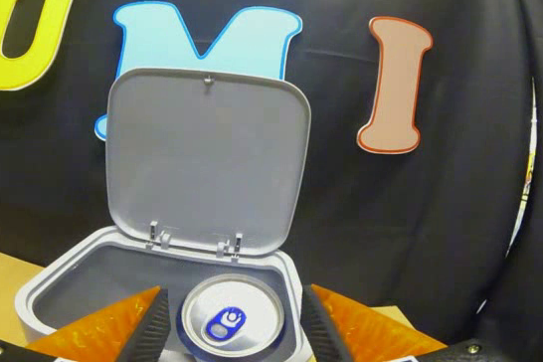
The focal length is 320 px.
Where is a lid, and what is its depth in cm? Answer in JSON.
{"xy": [207, 128], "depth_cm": 28.3}
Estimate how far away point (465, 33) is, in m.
0.490
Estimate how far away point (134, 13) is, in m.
0.481
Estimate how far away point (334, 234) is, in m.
0.561
